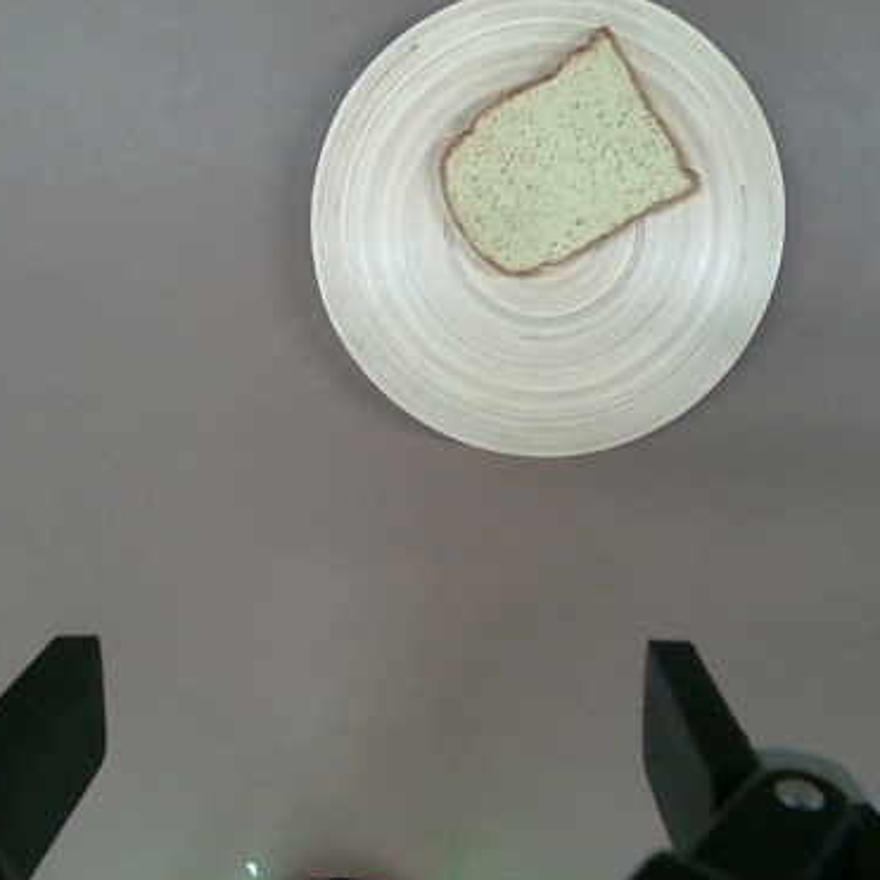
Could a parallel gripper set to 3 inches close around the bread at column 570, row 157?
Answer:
No.
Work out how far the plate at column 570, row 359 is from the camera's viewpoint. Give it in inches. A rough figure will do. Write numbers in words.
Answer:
Twenty-five inches.
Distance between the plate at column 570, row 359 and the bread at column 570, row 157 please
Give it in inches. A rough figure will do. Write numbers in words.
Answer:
Five inches.
